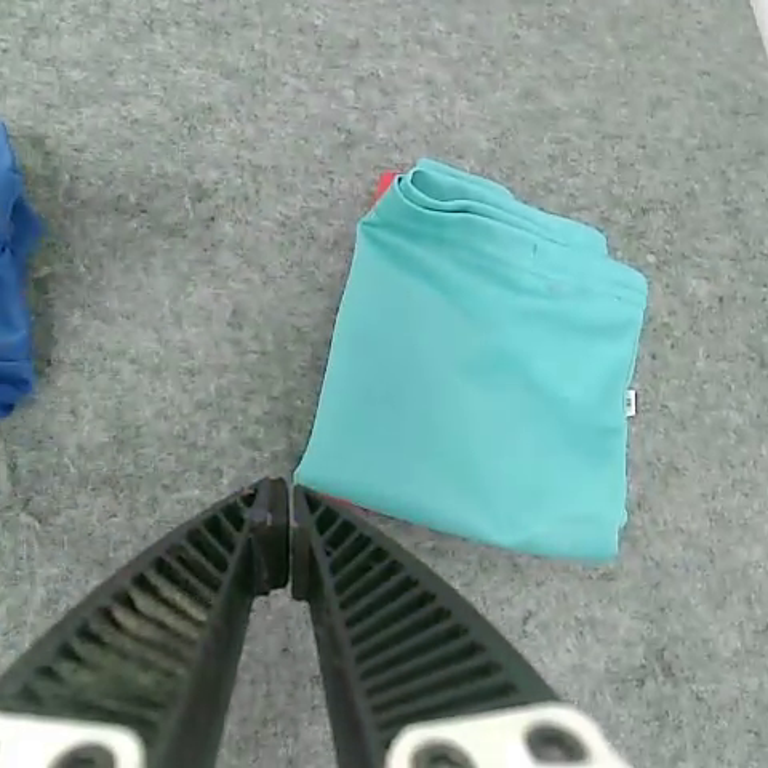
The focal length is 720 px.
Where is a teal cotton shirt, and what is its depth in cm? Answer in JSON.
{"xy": [471, 415], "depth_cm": 31.7}
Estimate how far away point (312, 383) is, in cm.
33.8
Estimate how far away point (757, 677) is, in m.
0.359
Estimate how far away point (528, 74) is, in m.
0.423
